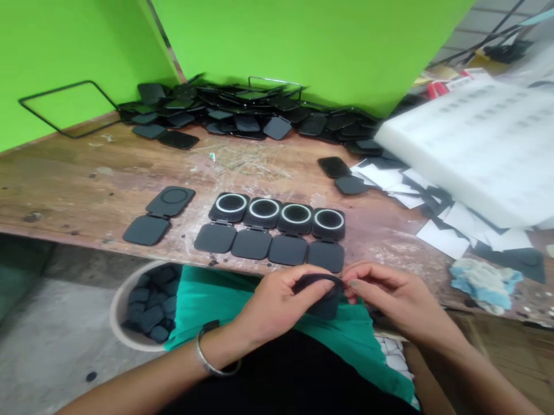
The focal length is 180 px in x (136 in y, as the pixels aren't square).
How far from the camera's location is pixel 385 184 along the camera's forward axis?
372 millimetres

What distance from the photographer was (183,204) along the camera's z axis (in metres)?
0.340

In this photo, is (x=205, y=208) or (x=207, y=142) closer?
(x=205, y=208)

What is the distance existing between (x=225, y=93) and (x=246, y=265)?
52.7 cm

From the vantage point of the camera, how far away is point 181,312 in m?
0.367

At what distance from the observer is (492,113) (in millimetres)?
340

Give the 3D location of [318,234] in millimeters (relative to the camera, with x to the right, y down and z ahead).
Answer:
(72, 61, 312)

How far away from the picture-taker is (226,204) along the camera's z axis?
0.344m

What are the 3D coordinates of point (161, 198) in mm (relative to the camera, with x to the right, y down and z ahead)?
(-209, -21, 344)

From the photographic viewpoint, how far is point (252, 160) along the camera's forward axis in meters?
0.419

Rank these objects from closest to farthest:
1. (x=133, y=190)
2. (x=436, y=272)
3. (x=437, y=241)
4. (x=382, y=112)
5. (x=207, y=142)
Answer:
(x=436, y=272)
(x=437, y=241)
(x=133, y=190)
(x=207, y=142)
(x=382, y=112)

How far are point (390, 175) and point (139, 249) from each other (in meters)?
0.501

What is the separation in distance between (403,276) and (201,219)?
12.23 inches

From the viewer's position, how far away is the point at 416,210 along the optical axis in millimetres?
358

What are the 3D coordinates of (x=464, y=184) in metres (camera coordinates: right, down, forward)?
(0.338, -0.054, 0.316)

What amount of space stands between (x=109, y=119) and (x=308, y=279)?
2.131ft

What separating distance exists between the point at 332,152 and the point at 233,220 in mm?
322

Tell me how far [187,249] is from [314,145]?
0.410 meters

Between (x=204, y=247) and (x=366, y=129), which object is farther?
(x=366, y=129)

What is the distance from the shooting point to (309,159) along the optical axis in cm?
42.8

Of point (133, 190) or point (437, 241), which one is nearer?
point (437, 241)

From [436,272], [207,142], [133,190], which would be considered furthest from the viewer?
[207,142]

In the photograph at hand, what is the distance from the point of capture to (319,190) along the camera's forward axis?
376 millimetres
